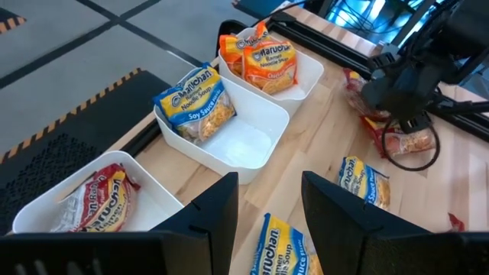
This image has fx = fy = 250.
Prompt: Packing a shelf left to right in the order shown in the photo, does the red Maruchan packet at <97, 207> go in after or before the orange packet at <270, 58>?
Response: before

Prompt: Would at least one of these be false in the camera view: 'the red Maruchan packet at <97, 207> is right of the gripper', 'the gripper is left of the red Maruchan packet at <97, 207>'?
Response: yes

